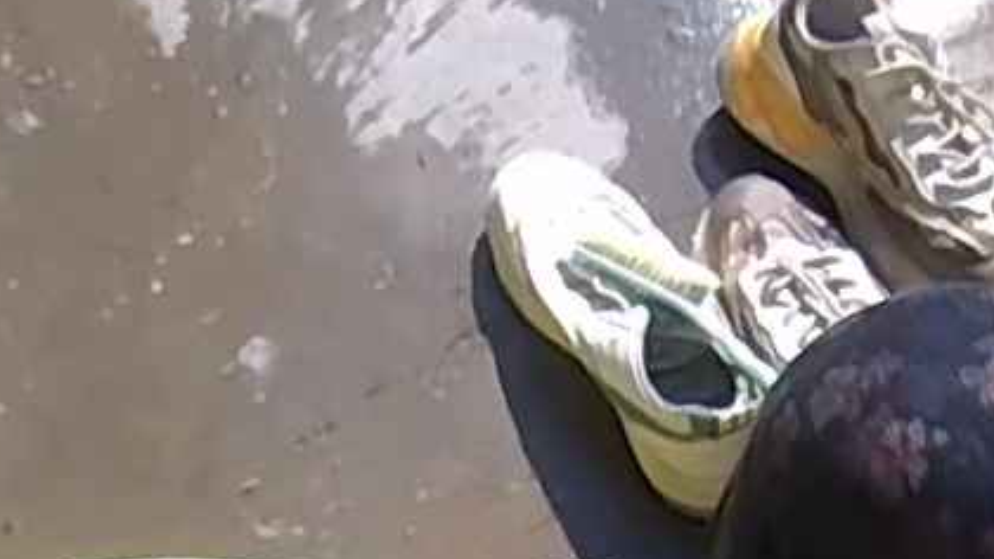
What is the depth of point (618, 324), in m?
0.790
